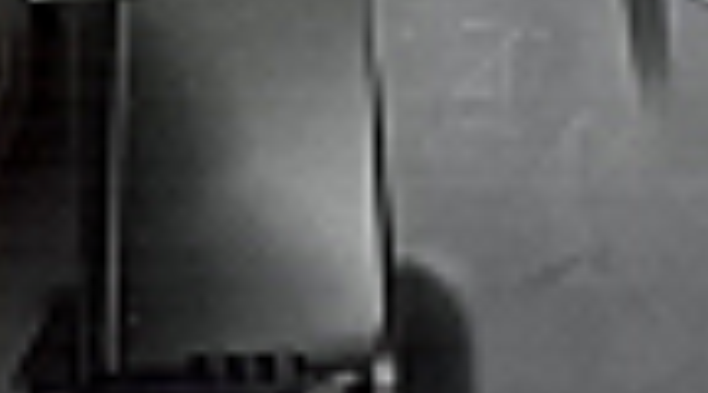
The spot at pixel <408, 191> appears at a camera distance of 43.5 cm.
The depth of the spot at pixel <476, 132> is 42.5 cm.
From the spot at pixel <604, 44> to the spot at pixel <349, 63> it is 15.2 cm.
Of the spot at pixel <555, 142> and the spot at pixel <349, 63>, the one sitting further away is the spot at pixel <349, 63>.
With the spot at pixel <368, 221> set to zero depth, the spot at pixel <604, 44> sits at -6.6 cm.
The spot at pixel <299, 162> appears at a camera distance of 50.5 cm.
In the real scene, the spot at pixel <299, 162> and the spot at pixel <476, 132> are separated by 12.0 cm, point to point.
